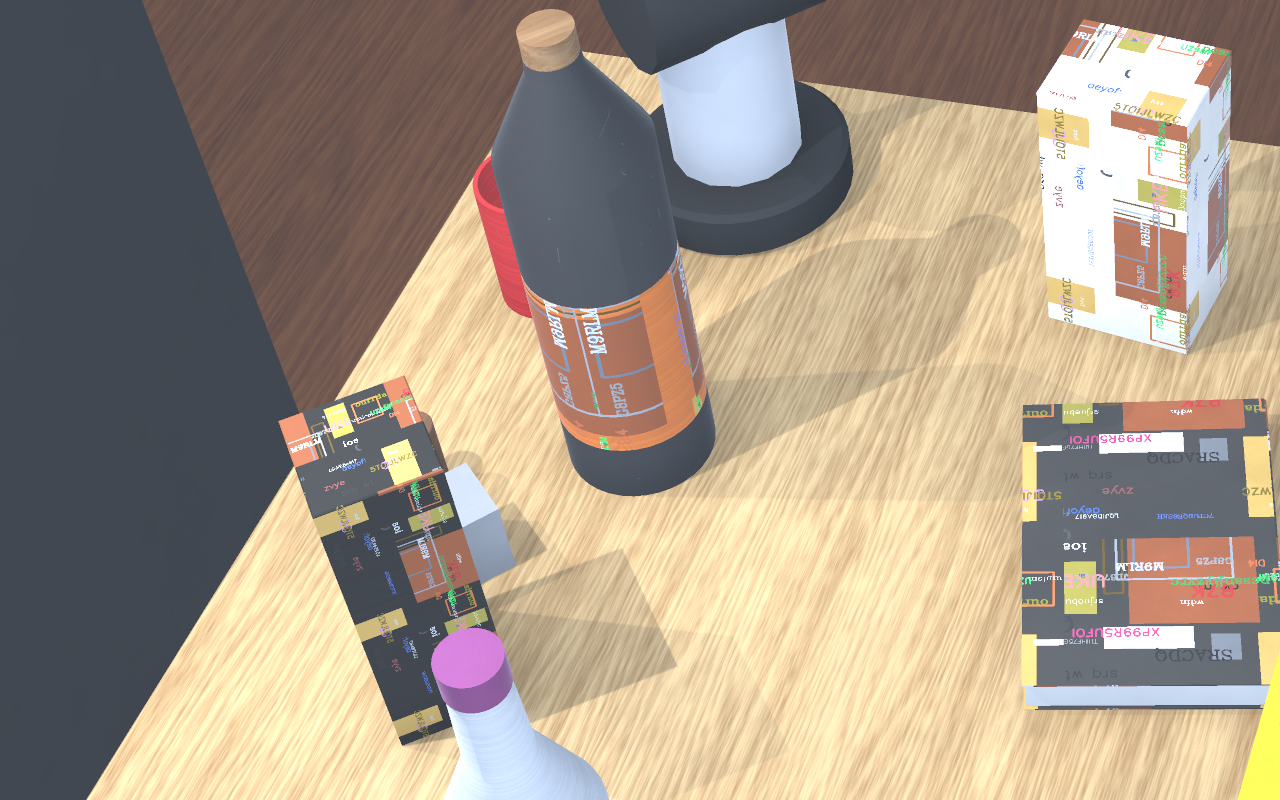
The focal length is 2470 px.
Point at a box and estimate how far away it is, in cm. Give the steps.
Location: (1135, 183)
Opposite edges: (1042, 184), (1228, 188)
Apparent span = sqrt((1228 - 1042)^2 + (188 - 184)^2) = 186 px
True span ≈ 10.8 cm
Distance from the camera = focal length * true span / apparent span = 2470 * 10.8 / 186 = 143.4 cm
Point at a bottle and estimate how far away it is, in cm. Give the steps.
Location: (601, 267)
Opposite edges: (519, 267), (676, 235)
Apparent span = sqrt((676 - 519)^2 + (267 - 235)^2) = 160 px
True span ≈ 8.6 cm
Distance from the camera = focal length * true span / apparent span = 2470 * 8.6 / 160 = 132.8 cm
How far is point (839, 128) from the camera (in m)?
1.572
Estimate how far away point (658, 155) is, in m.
1.296
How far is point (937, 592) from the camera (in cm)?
135.2
